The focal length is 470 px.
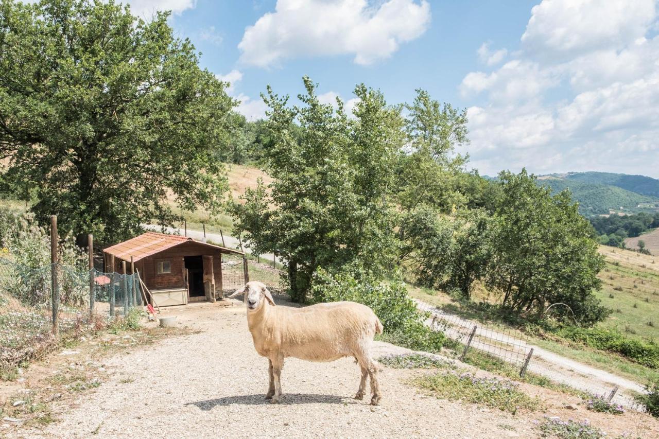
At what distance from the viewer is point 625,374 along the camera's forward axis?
19.5 meters

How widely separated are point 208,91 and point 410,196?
18.9 metres

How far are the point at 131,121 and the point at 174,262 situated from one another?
23.9 ft

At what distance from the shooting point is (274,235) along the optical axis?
2212cm

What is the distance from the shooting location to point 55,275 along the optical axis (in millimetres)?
11898

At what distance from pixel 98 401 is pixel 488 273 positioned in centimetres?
2765

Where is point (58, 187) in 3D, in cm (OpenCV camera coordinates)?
(-1339, -158, 2330)

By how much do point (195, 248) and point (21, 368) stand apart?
9.80 metres

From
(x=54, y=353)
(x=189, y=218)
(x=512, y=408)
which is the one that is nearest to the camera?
(x=512, y=408)

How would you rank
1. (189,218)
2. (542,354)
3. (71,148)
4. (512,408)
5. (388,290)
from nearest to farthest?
1. (512,408)
2. (388,290)
3. (542,354)
4. (71,148)
5. (189,218)

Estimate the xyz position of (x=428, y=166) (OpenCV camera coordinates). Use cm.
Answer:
(795, -427, 3794)

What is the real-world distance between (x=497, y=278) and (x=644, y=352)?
986 centimetres

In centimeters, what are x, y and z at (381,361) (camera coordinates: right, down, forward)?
(129, 349, 1159)

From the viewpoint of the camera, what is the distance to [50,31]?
867 inches

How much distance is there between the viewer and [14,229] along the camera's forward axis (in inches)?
811

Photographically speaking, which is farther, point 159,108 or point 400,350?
point 159,108

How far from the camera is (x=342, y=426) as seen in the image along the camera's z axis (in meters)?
7.43

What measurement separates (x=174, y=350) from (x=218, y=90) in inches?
694

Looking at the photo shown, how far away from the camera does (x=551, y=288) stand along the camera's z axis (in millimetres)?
26781

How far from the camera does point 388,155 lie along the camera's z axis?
21375mm

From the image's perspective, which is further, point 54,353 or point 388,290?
point 388,290

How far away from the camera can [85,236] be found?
25016 mm
